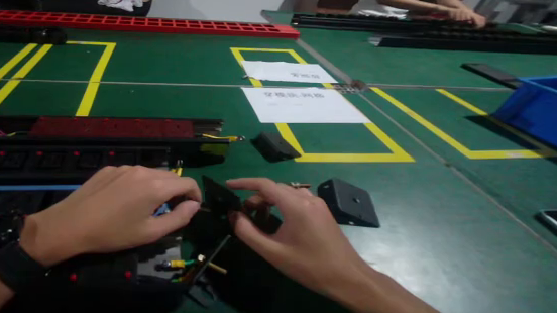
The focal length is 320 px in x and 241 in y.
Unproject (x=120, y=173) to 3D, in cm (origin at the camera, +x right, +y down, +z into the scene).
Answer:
(-14.3, 2.5, 28.5)

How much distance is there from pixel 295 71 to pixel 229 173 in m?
0.447

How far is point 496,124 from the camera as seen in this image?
77.9 cm

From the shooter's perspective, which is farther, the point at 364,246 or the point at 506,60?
the point at 506,60

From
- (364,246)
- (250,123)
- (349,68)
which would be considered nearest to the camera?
(364,246)

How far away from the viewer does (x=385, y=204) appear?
0.495m

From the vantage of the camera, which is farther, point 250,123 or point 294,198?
point 250,123

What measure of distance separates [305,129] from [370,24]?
87.9 cm

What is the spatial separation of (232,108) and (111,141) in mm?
260

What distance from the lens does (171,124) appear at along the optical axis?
0.423 meters

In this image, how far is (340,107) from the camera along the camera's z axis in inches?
26.55

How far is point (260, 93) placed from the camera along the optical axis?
653mm

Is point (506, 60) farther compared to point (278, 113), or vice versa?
point (506, 60)

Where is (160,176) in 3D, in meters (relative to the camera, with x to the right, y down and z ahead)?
(-0.108, 0.028, 0.296)

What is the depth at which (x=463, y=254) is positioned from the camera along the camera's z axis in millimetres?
466

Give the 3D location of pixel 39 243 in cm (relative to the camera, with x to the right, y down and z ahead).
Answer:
(-17.8, 9.0, 23.5)

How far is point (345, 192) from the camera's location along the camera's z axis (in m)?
0.465

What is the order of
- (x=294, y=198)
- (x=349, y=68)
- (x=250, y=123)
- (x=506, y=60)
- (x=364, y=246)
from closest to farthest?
(x=294, y=198)
(x=364, y=246)
(x=250, y=123)
(x=349, y=68)
(x=506, y=60)

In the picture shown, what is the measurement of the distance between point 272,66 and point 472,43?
84.7 centimetres

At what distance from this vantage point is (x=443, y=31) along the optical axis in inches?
47.72

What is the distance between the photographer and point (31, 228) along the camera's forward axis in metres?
0.238

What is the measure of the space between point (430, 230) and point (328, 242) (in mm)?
201

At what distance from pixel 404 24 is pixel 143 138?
3.928 feet
